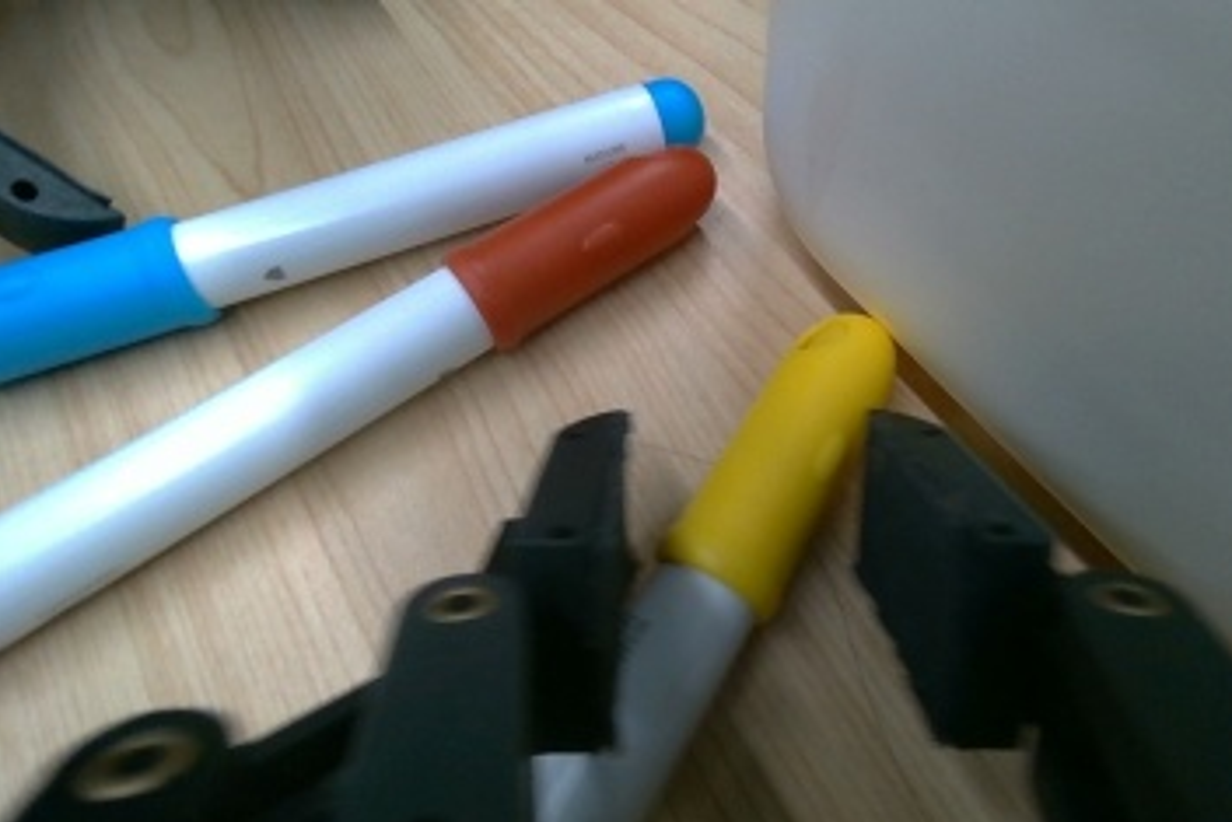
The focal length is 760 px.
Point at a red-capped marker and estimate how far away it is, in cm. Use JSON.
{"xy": [36, 557], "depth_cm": 9.7}
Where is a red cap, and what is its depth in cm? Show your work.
Position in the image: (561, 253)
Endpoints: (566, 193), (616, 277)
Size in pixels = sqrt((616 - 566)^2 + (277 - 193)^2) = 98 px
Real size ≈ 1.6 cm
Distance = focal length * real size / size in pixels = 760 * 1.6 / 98 = 12.4 cm
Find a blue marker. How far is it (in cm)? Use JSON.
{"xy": [78, 302], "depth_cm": 11.3}
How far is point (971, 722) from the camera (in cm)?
6.9
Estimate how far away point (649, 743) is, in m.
0.079
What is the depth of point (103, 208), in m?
0.122
